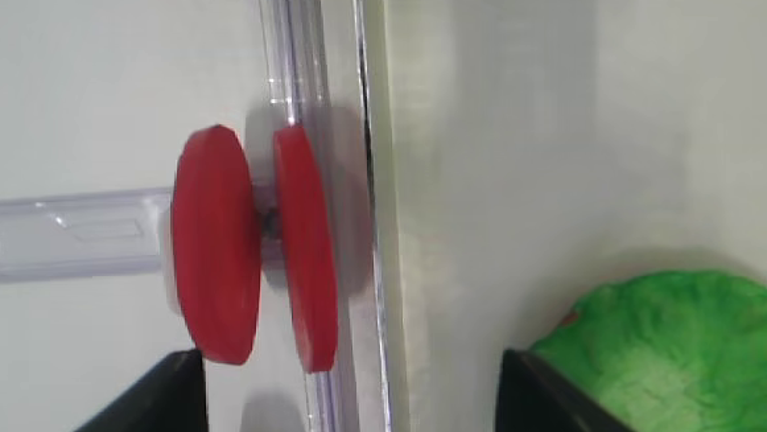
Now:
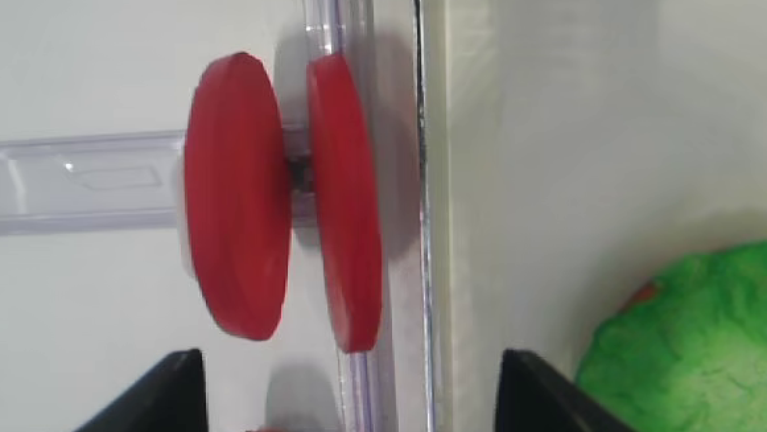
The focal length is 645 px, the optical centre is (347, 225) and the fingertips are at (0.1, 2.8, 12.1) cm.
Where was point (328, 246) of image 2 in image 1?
[293, 283]
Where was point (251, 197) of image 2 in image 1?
[227, 242]
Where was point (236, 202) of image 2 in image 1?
[216, 246]
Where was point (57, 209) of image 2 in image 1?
[49, 259]
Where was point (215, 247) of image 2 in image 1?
[199, 283]
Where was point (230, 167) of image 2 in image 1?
[210, 217]
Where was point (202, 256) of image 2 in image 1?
[186, 292]
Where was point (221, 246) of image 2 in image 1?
[204, 282]
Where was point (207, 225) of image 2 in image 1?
[193, 264]
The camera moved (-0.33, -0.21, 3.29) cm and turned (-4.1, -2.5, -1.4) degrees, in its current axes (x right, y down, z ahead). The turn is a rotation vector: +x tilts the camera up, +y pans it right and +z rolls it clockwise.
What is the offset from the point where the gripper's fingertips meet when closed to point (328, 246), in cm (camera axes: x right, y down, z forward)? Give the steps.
In image 1: (293, 283)
Lens distortion: small
With the camera's turn undone = (293, 283) rotated by (4.1, 2.5, 1.4) degrees = (321, 236)
Disparity in y = 236 - 246 = -10 px
Pixels from centre = 236 - 225 = 11 px
Depth = (focal length × move down - pixels from centre × move ahead) / disparity = (645 × (-0.21) - 11 × 3.29) / (-10) = (-135.45 - 36.19) / (-10) = -171.64 / (-10) = 17.2 cm
Right of the camera = (x - centre x) × depth / focal length = (328 - 347) × 17.2 / 645 = -0.5 cm
Down from the camera = (y - centre y) × depth / focal length = (246 - 225) × 17.2 / 645 = 0.6 cm
Offset = (right, down, depth) - fingertips = (-0.5, 0.6, 17.2) - (0.1, 2.8, 12.1) = (-0.6, -2.2, 5.1) cm
If I closed now, would that point be between the fingertips? no
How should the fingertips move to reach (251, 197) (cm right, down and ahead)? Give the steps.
In image 1: (227, 242)
Lens distortion: small
With the camera's turn undone = (227, 242) rotated by (4.1, 2.5, 1.4) degrees = (256, 193)
Disparity in x = 256 - 251 = 5 px, too small to triangulate
Estimated depth ≈ 17.1 cm
Right of the camera = (x - centre x) × depth / focal length = (251 - 347) × 17.1 / 645 = -2.5 cm
Down from the camera = (y - centre y) × depth / focal length = (197 - 225) × 17.1 / 645 = -0.7 cm
Offset = (right, down, depth) - fingertips = (-2.5, -0.7, 17.1) - (0.1, 2.8, 12.1) = (-2.6, -3.5, 5.0) cm
If I closed now, would that point be between the fingertips? no
